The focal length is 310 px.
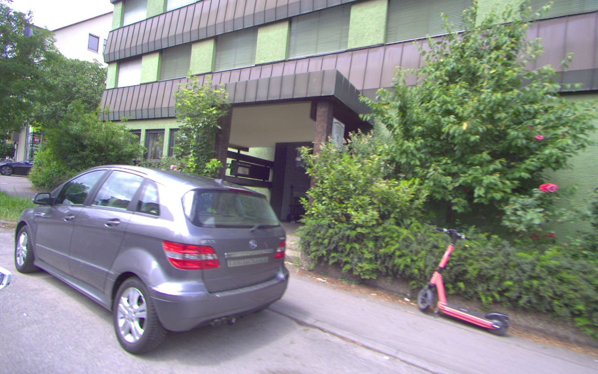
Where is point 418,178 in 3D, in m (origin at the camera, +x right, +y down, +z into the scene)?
(2.28, -0.31, 5.91)

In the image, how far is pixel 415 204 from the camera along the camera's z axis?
574 centimetres

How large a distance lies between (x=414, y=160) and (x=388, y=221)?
3.96ft

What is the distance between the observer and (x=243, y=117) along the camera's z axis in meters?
7.56

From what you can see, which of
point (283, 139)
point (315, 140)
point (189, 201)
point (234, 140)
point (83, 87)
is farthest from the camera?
point (83, 87)

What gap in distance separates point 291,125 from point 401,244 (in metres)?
3.44

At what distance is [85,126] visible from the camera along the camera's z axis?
1055 cm

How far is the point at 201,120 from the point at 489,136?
19.4ft

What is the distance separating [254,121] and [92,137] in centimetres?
760

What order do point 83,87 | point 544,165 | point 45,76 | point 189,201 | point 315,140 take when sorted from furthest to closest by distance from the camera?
point 83,87 > point 45,76 > point 315,140 > point 544,165 > point 189,201

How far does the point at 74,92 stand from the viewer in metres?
22.7

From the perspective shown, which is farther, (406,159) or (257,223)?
(406,159)

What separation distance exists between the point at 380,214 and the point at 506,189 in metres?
2.06

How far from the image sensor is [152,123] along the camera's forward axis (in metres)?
13.4

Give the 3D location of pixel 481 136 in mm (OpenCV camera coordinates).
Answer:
(3087, -966, 5229)

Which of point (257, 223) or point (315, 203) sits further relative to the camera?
point (315, 203)

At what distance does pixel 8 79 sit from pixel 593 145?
14.6 meters

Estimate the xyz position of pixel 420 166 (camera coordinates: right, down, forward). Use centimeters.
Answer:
(226, -52, 579)

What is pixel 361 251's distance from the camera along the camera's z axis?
534 centimetres

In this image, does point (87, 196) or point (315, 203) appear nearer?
point (87, 196)

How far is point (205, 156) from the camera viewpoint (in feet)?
25.9

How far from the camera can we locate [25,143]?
29.8 metres

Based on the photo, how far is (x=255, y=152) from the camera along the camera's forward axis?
10.3 metres
